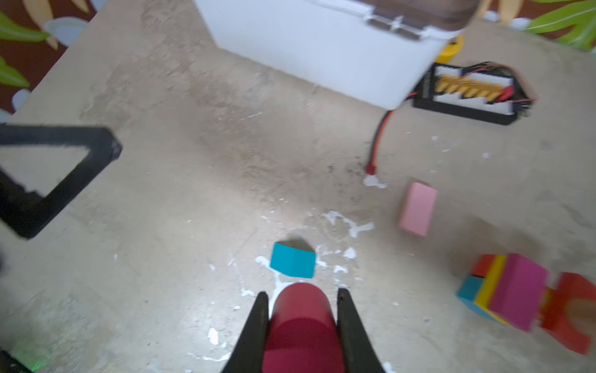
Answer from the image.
From the camera's view, does putting your hand on the right side of the teal block at (295, 262) and pushing move the teal block at (295, 262) toward the pink block at (417, 211)?
no
Would it be false to say the teal block at (295, 262) is to the right of the red block at (485, 262) from the camera's view?
yes
